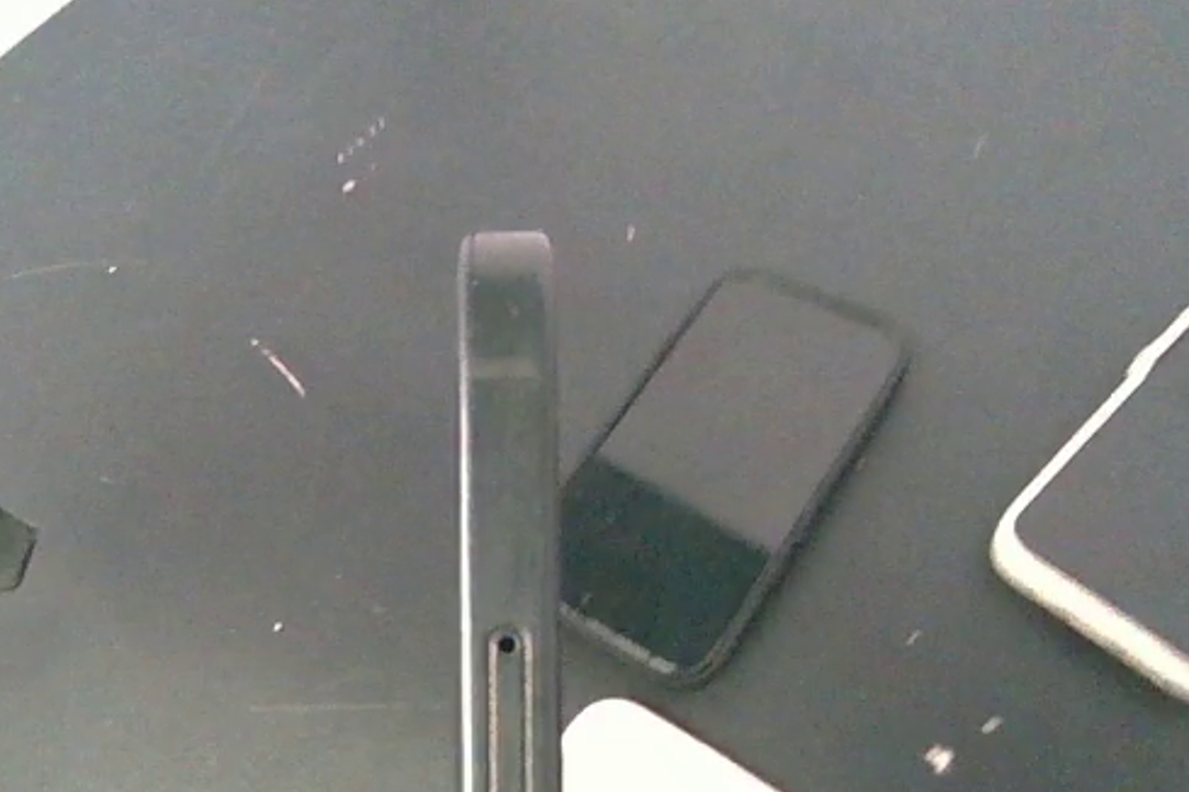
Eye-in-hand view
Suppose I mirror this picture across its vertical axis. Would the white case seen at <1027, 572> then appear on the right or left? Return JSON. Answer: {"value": "left"}
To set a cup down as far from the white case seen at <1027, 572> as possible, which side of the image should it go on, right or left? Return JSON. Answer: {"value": "left"}
